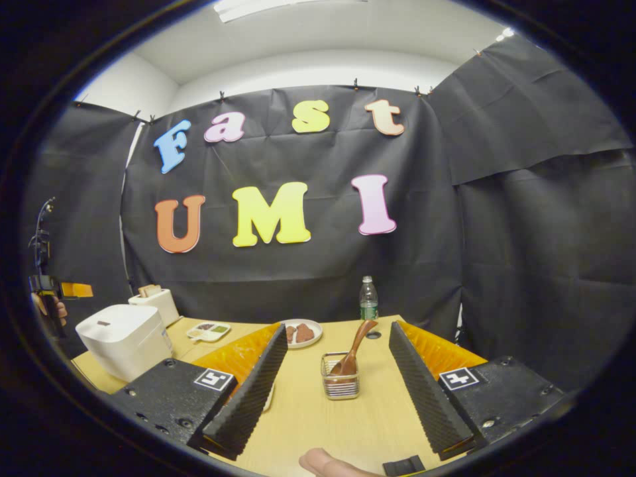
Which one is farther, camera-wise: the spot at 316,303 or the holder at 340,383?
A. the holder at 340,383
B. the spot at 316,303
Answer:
B.
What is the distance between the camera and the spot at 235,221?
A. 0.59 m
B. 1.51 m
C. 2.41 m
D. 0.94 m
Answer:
D.
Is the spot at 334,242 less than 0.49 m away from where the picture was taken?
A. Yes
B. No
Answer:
B.
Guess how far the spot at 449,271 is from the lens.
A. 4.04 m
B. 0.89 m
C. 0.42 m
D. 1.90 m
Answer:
B.
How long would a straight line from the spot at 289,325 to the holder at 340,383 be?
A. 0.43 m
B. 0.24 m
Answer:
A.
